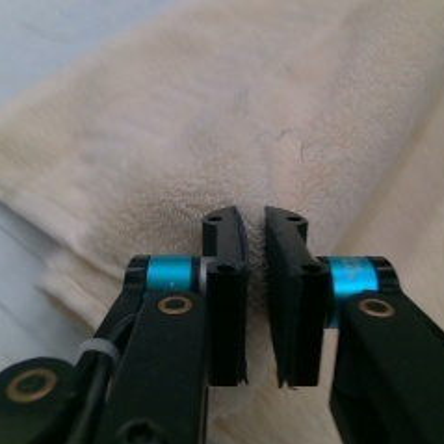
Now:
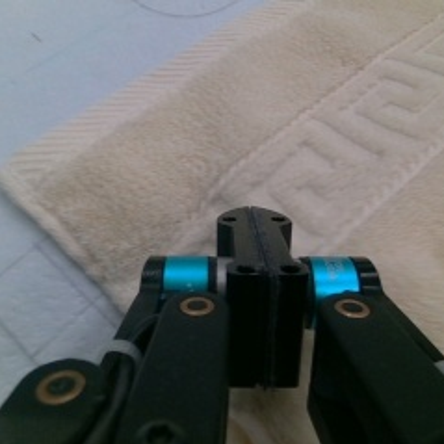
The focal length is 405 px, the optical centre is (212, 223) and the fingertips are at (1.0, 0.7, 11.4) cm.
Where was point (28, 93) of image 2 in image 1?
out of view
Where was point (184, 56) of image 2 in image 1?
[70, 64]
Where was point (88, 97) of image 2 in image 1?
out of view
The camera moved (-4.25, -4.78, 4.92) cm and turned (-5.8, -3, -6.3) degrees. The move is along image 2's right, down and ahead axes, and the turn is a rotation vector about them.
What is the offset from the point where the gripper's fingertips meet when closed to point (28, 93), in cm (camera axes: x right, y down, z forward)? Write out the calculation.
Same point in image 1: out of view, so can't triangulate
Depth by eye ≈ 14.0 cm
Right of the camera = (x − centre x) × depth ÷ focal length = (28 − 212) × 14.0 ÷ 405 = -6.4 cm
Down from the camera = (y − centre y) × depth ÷ focal length = (93 − 223) × 14.0 ÷ 405 = -4.5 cm
From the fingertips = (right, down, depth) − fingertips = (-6.4, -4.5, 14.0) − (1.0, 0.7, 11.4) = (-7.4, -5.2, 2.6) cm
If I closed now, would that point be between the fingertips? no
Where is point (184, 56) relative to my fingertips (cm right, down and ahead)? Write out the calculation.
Same point in image 1: (70, 64)
Lens distortion: small
Corrected for the turn = (70, 64) rotated by (5.8, 3, 6.3) degrees = (108, 3)
Disparity in x = 108 − 184 = -76 px
Pixels from centre = 108 − 212 = -104 px
Depth = (focal length × move right − pixels from centre × move ahead) ÷ disparity = (405 × (-4.25) − (-104) × 4.92) ÷ (-76) = (-1721.25 − (-511.68)) ÷ (-76) = -1209.57 ÷ (-76) = 15.9 cm
Right of the camera = (x − centre x) × depth ÷ focal length = (184 − 212) × 15.9 ÷ 405 = -1.1 cm
Down from the camera = (y − centre y) × depth ÷ focal length = (56 − 223) × 15.9 ÷ 405 = -6.6 cm
From the fingertips = (right, down, depth) − fingertips = (-1.1, -6.6, 15.9) − (1.0, 0.7, 11.4) = (-2.1, -7.3, 4.5) cm
If I closed now, would that point be between the fingertips? no
